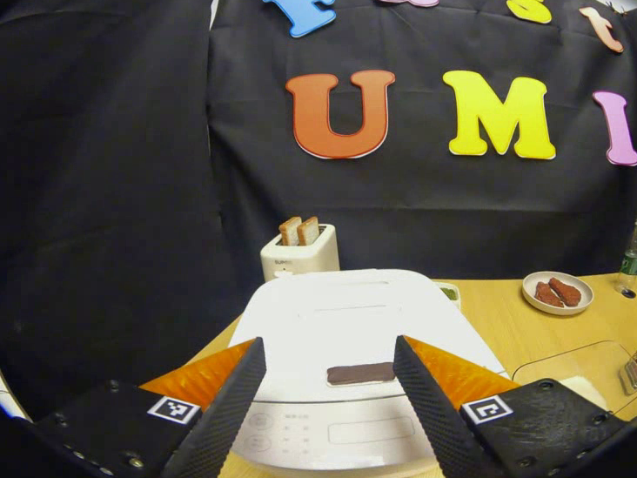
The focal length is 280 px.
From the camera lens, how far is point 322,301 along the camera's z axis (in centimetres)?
28.9

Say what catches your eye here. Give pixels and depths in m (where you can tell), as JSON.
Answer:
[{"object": "closed white rice cooker", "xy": [350, 339]}, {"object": "tabletop", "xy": [550, 331], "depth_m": 0.373}]

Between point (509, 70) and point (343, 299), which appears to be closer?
point (343, 299)

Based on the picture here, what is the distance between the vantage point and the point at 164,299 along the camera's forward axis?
0.72 metres

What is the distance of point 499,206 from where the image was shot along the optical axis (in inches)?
25.84

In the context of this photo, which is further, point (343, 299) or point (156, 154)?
point (156, 154)

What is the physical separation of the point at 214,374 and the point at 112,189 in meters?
0.69

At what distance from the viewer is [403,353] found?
0.14m

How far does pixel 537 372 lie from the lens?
29.1cm

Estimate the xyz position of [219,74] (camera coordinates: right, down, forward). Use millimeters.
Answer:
(-332, -586, 699)

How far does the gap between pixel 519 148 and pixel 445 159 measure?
0.23m

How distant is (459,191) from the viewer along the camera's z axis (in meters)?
0.68

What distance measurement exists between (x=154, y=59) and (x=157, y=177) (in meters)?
0.40

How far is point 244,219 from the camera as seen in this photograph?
33.77 inches

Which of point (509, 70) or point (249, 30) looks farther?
point (249, 30)

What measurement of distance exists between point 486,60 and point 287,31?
0.62 m

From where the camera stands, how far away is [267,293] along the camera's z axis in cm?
30.6

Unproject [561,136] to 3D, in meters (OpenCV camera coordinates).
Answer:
(0.713, -0.334, 0.523)
